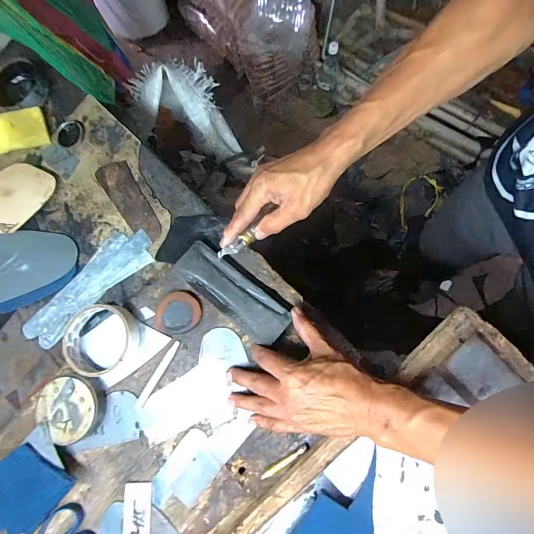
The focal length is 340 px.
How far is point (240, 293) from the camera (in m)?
0.394
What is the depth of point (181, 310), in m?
0.404
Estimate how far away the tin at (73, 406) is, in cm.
39.7
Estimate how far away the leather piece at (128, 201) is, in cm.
47.2
